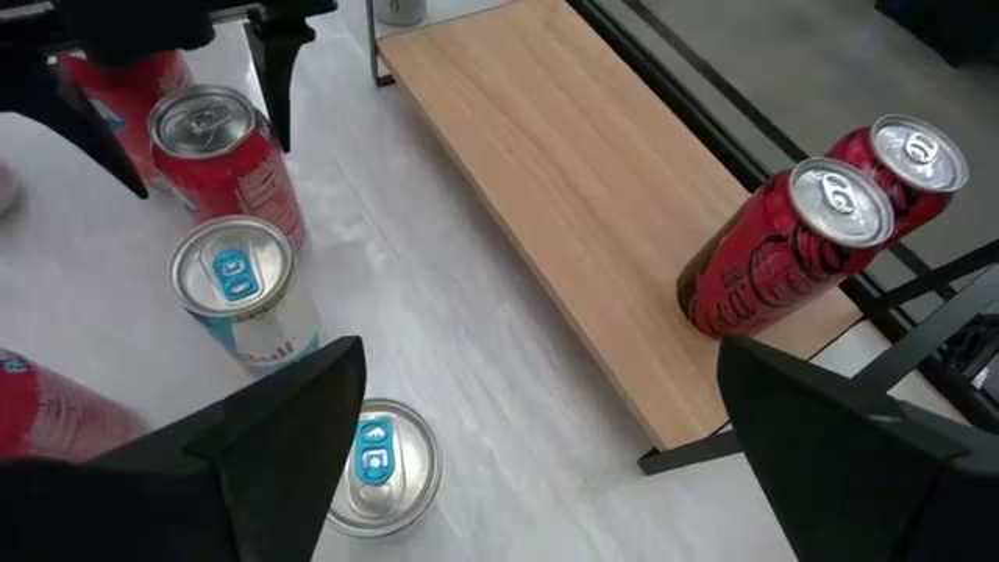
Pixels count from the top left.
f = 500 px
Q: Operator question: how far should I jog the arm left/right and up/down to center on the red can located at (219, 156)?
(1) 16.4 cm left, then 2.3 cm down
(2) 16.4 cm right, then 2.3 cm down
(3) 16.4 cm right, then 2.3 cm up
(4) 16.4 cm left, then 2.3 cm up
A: (4)
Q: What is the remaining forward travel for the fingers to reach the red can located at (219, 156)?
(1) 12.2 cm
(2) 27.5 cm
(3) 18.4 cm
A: (3)
